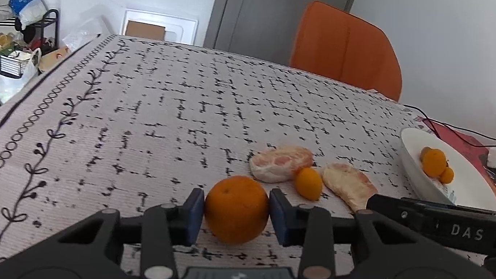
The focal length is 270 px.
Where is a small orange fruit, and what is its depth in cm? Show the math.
Location: (308, 183)
Endpoints: (301, 195), (317, 172)
Size in the image = √((317 − 301)² + (195 − 172)²) = 28 px
Real size ≈ 2.4 cm
Distance = focal length × real size ÷ size in the image = 270 × 2.4 ÷ 28 = 23.1 cm
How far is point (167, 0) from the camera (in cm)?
146.7
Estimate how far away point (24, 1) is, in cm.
109.6
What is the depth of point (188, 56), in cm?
41.7
